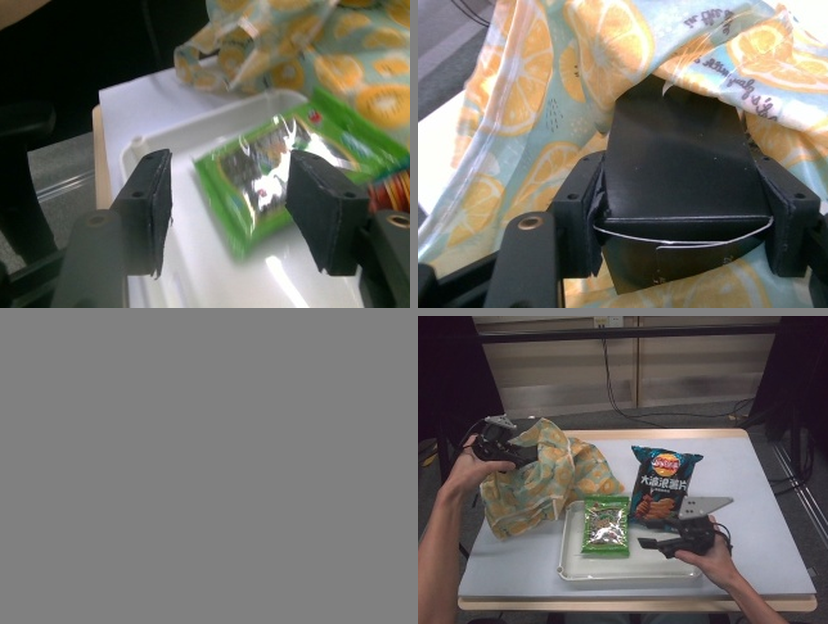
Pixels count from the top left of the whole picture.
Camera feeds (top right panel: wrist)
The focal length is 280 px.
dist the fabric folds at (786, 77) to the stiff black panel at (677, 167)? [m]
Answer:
Approx. 0.054m.
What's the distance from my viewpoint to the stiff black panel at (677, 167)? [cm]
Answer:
Approx. 8.6cm.
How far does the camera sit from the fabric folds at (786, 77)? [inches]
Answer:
Approx. 3.8in.
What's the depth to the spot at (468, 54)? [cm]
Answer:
Approx. 127.5cm.
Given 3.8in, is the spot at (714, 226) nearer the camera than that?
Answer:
Yep.
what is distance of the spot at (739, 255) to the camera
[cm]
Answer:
Approx. 7.8cm.
